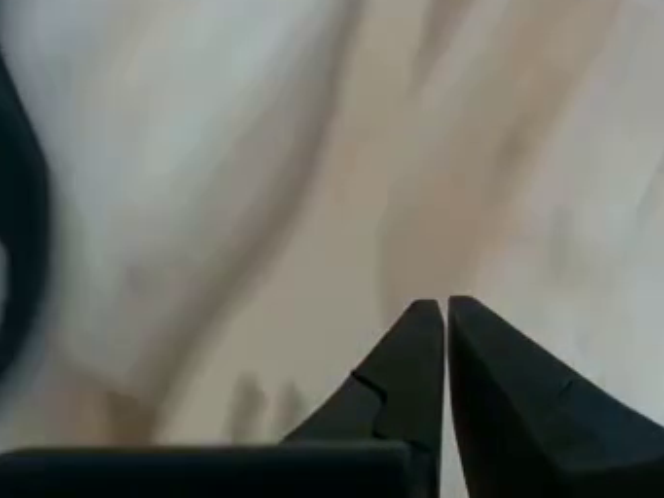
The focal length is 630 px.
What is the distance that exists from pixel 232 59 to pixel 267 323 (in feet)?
0.241

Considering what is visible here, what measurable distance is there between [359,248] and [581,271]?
0.258ft

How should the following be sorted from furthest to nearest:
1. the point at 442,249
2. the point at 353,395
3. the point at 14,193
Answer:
the point at 442,249 → the point at 14,193 → the point at 353,395

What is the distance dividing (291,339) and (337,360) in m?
0.014

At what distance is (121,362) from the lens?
0.528 ft

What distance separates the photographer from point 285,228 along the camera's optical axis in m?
0.175

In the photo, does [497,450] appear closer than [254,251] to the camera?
Yes

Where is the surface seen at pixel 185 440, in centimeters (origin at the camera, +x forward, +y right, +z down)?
(15.8, -3.5, 4.6)

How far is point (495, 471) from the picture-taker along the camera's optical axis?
0.075 m

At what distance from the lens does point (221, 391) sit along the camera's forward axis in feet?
0.529

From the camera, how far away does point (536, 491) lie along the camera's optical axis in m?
0.062

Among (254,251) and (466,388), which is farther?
(254,251)

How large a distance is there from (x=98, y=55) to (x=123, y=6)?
0.015 meters

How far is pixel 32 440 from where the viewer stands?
0.506 feet

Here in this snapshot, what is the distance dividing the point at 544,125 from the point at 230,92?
0.102 meters

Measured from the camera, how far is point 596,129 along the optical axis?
0.209m

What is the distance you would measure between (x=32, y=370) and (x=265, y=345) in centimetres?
5.4

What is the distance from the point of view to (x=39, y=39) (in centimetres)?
16.3

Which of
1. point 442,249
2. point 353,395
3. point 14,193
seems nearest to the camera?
point 353,395

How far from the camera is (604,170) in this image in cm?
20.8

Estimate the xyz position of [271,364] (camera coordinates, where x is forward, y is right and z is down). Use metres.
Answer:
(0.166, -0.015, 0.030)

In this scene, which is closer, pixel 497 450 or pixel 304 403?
pixel 497 450

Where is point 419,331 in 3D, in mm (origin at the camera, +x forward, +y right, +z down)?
(88, 12, 12)
